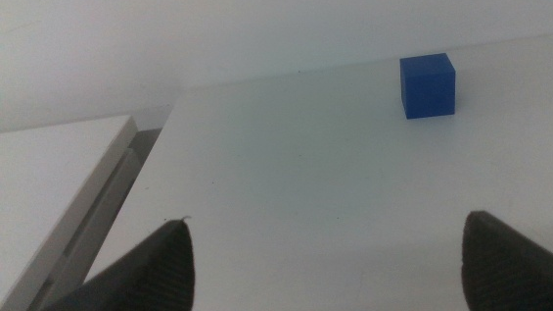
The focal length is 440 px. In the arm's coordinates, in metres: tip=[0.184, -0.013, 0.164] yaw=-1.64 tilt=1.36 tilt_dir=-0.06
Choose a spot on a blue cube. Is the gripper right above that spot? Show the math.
Blue cube: pixel (427, 71)
Spot straight below the gripper: below the image
Offset right in the image: about 0.103 m
Offset up in the image: about 0.324 m
Image right, in the arm's axes = (cos(yaw), sin(yaw)) = (cos(-1.64), sin(-1.64)) = (-0.069, -0.998)
Image up, in the arm's axes = (-sin(yaw), cos(yaw)) = (0.998, -0.069)
Move = offset right * image right + offset up * image up = 0.103 * (-0.069, -0.998) + 0.324 * (0.998, -0.069) = (0.316, -0.125) m
Goal = tip + move = (0.184, -0.013) + (0.316, -0.125) = (0.500, -0.138) m
Distance to move = sqrt(0.316^2 + (-0.125)^2) = 0.340 m
Lined up (within 0.02 m)? 0.340 >= 0.02, so no
